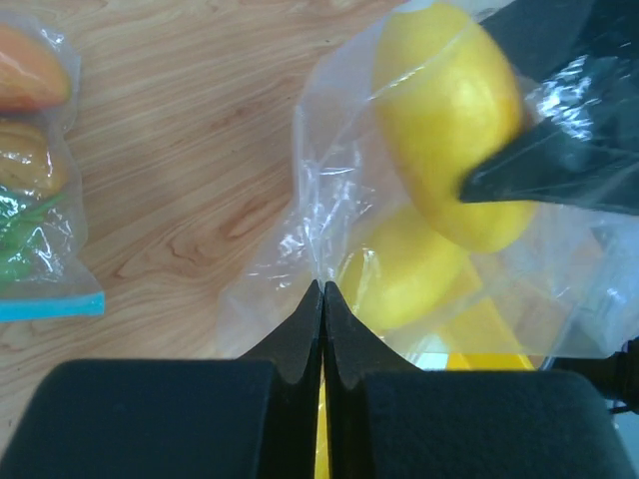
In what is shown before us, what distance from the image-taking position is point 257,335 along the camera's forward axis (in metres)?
0.306

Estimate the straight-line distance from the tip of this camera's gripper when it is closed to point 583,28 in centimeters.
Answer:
15.3

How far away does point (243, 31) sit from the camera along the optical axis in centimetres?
34.9

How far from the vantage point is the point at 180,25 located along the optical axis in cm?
31.8

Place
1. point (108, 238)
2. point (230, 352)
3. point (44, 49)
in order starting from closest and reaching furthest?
point (44, 49) < point (108, 238) < point (230, 352)

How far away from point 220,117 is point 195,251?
0.116 meters

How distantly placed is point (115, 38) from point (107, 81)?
3.6 cm

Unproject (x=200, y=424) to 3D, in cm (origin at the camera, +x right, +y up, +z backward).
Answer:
(-1.0, -1.4, -3.0)

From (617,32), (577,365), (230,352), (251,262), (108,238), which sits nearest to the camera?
(617,32)

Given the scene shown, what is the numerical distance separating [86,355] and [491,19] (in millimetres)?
286

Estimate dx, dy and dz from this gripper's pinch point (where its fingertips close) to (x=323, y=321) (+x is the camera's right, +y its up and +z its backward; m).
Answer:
(0.001, -0.001, 0.042)

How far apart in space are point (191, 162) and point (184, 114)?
0.040 metres

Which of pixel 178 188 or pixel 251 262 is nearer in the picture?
pixel 178 188

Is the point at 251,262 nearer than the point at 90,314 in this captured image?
No

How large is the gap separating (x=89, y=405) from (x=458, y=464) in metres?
0.029

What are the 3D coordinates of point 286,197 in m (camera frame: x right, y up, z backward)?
(-0.035, 0.040, -0.343)

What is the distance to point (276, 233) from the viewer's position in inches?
13.02

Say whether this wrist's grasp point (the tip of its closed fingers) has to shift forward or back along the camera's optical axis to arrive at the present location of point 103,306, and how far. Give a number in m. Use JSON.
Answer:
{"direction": "forward", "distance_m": 0.104}

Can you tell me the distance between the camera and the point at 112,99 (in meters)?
0.279

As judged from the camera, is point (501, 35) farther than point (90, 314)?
No

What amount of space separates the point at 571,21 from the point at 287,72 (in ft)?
0.857

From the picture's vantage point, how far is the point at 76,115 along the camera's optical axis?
0.265 meters

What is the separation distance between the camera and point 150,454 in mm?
29

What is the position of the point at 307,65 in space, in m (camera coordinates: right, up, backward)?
(-0.019, 0.175, -0.383)

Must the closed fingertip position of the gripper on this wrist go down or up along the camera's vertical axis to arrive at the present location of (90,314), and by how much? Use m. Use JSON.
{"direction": "down", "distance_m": 0.026}

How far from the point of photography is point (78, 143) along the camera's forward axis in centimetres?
26.3

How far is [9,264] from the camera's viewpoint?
0.678 ft
